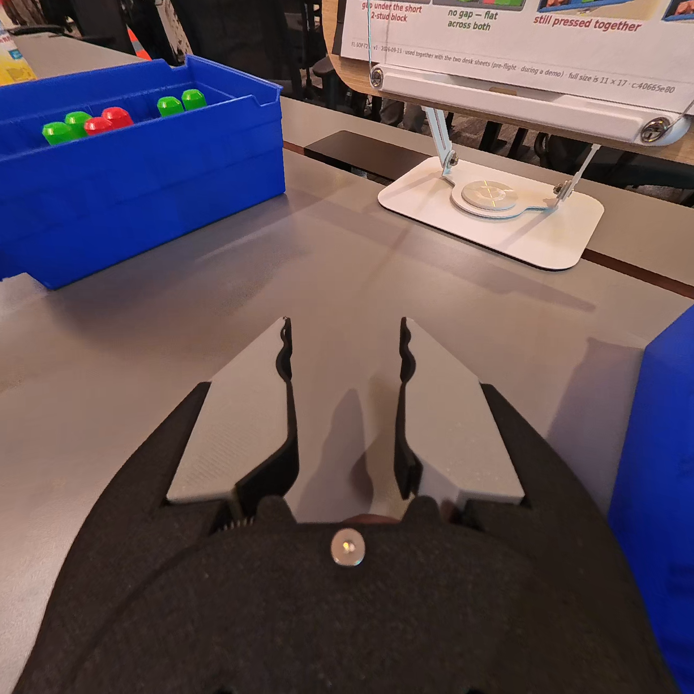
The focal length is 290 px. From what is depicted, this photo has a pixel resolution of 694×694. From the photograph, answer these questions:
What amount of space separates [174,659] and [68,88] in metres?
0.524

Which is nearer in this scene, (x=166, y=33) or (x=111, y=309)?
(x=111, y=309)

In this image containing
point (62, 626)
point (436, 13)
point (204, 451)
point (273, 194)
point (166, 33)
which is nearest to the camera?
point (62, 626)

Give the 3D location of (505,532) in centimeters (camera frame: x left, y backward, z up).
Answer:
(-3.0, -5.5, -3.5)

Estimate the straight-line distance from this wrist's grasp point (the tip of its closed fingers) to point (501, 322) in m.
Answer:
0.156

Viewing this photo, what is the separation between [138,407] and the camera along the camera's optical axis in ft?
0.655

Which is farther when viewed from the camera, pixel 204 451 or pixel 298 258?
pixel 298 258

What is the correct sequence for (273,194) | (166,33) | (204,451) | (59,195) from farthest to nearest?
(166,33) → (273,194) → (59,195) → (204,451)

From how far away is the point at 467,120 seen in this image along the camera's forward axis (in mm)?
2611

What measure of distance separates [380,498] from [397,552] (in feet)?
0.418

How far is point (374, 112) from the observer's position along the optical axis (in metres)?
2.286

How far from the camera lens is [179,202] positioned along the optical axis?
11.45 inches

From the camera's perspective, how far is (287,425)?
3.03 inches

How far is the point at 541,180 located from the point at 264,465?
0.483m

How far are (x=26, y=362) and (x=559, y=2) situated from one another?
1.411 ft

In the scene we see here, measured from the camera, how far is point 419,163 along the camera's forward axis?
16.41 inches

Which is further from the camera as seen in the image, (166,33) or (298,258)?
(166,33)

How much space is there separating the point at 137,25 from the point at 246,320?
4.772m

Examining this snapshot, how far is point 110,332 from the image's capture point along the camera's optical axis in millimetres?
239

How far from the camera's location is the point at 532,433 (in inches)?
2.98

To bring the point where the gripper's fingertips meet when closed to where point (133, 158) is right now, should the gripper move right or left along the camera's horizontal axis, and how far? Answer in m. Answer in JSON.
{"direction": "left", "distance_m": 0.177}

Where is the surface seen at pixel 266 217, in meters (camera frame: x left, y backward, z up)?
(0.093, -0.338, 0.151)

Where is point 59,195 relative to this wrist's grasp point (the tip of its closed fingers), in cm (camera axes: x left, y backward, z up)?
(22.3, -7.3, 10.3)

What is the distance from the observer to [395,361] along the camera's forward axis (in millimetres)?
220

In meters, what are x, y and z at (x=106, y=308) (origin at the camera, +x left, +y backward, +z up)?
(0.211, -0.256, 0.034)

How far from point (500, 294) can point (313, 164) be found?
0.325 m

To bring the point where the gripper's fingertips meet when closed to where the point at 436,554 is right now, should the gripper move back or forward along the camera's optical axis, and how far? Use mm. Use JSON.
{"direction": "back", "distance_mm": 104}
